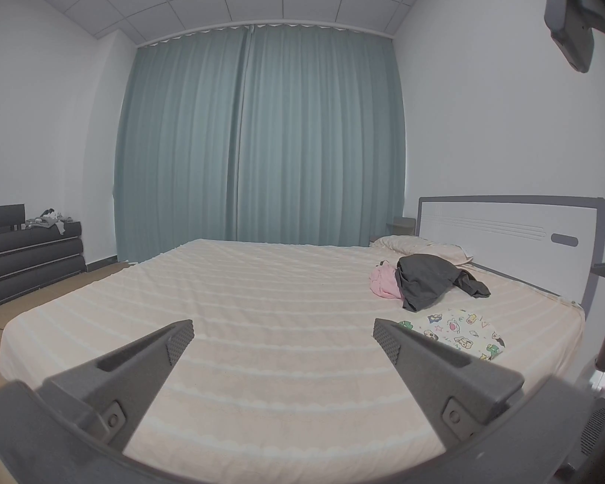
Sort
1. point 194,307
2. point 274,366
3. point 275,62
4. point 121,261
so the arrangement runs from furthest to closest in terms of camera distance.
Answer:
1. point 121,261
2. point 275,62
3. point 194,307
4. point 274,366

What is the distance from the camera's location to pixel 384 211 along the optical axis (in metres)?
1.965

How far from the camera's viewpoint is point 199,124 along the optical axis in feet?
5.114

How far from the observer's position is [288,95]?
1598 mm

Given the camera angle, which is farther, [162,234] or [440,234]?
[162,234]

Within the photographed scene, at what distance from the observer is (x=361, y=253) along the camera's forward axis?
53.59 inches

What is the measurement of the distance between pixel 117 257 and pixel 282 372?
8.451ft

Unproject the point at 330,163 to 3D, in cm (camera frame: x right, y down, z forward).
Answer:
(27.6, -74.5, 175.6)

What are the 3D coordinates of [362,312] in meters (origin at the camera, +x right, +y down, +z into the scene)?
(0.189, 0.220, 0.580)

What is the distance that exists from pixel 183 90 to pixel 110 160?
45.70 inches

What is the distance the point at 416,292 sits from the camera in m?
0.642

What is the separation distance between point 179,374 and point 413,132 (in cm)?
235.5

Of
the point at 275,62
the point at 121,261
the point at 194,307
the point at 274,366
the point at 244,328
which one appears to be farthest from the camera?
the point at 121,261

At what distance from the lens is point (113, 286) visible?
511 millimetres

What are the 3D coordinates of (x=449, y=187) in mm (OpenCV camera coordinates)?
(1148, -400, 1269)

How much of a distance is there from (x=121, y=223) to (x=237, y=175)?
59.77 inches

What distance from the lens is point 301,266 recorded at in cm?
100.1

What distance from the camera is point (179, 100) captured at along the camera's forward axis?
1.476 metres

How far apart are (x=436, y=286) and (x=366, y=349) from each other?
424mm

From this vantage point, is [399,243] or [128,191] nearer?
[399,243]

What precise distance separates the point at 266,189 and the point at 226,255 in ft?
2.892

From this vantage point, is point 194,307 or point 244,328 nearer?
point 244,328

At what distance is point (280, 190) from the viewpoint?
1.759 metres
